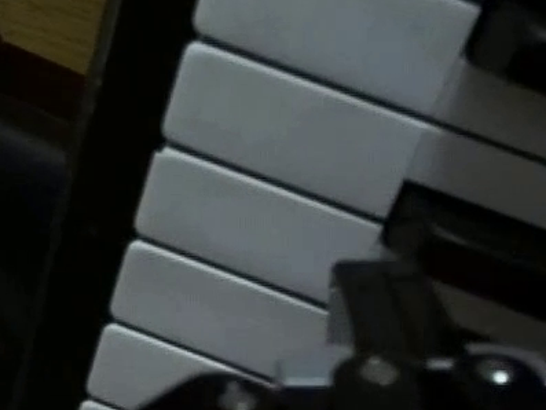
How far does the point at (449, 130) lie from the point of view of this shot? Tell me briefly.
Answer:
The point at (449, 130) appears at a camera distance of 18.9 centimetres.
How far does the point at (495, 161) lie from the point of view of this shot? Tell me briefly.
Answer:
The point at (495, 161) appears at a camera distance of 19.1 centimetres.
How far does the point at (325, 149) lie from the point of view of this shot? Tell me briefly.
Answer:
The point at (325, 149) appears at a camera distance of 19.4 centimetres.
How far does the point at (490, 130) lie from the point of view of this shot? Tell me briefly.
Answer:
The point at (490, 130) appears at a camera distance of 18.8 centimetres.
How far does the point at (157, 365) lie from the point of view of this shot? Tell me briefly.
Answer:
The point at (157, 365) appears at a camera distance of 22.5 centimetres.
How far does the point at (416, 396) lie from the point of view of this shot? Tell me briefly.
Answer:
The point at (416, 396) appears at a camera distance of 12.5 centimetres.
